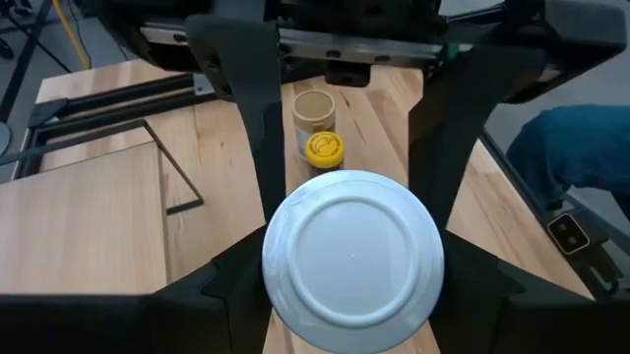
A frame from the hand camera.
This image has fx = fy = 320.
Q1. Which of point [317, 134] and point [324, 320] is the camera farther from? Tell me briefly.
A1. Point [317, 134], by depth.

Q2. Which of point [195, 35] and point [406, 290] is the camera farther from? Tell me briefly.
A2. Point [195, 35], by depth.

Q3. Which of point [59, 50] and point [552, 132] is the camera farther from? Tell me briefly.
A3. Point [59, 50], by depth.

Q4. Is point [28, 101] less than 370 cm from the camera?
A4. Yep

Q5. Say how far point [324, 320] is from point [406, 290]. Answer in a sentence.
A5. It comes to 2.0 cm.

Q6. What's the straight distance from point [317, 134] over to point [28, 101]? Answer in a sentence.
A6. I'd say 212.8 cm.

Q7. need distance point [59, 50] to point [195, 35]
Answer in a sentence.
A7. That's roughly 261.7 cm.

